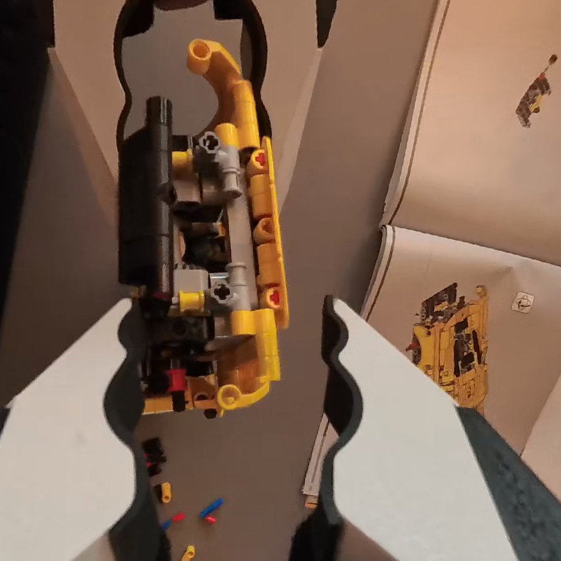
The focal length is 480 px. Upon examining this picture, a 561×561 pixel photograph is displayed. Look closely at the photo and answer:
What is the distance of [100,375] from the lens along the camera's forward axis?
0.095m

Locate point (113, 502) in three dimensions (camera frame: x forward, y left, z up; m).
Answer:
(0.067, 0.026, -0.034)

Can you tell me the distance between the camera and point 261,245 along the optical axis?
0.164 m

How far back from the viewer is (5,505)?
65 mm

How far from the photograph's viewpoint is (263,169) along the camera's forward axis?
16.9 centimetres

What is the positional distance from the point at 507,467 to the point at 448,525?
0.70 inches

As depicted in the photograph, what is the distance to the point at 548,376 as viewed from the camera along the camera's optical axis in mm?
435

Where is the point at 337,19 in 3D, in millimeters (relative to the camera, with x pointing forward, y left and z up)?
(404, -40, 192)

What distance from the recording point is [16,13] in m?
0.344

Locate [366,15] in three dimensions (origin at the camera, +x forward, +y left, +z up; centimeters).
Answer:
(40.8, -6.3, 19.6)

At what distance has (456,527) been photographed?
0.067m

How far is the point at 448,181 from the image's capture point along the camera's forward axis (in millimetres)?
410

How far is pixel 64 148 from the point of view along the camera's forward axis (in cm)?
37.1
